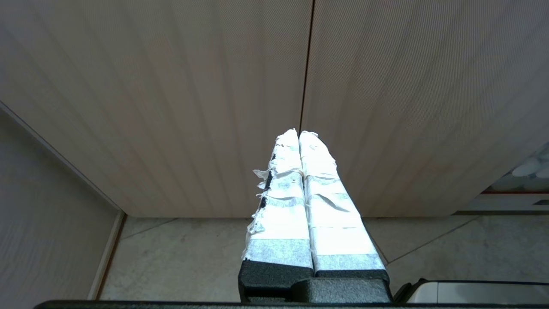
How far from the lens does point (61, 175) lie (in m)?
0.558

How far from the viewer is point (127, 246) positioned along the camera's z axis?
0.730m

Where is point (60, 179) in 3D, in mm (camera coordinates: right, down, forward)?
(-430, 43, 553)

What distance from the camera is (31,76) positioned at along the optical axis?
1.154ft

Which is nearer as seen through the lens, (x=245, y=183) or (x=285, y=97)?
(x=285, y=97)

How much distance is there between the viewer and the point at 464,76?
0.347m

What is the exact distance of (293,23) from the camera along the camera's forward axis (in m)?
0.289

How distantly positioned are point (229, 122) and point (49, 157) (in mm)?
379

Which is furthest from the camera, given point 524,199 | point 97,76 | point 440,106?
point 524,199

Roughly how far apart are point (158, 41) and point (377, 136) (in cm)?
34.2

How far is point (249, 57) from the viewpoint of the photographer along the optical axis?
0.325 metres

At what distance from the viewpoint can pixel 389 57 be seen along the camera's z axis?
1.064ft

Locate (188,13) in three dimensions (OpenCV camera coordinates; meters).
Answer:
(-0.087, -0.148, 0.281)

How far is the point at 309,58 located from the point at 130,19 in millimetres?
196

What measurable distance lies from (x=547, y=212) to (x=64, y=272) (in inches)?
46.75

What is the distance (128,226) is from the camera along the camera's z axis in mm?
759

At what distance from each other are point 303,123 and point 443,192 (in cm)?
40.2

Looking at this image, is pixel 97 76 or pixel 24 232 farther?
pixel 24 232

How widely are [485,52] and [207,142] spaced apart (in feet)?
1.301

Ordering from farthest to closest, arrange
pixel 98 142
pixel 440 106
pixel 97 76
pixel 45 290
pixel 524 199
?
1. pixel 524 199
2. pixel 45 290
3. pixel 98 142
4. pixel 440 106
5. pixel 97 76

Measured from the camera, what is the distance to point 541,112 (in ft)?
1.306

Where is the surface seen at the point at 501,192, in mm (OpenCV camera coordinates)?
(571, 87, 690)

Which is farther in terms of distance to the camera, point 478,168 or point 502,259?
point 502,259
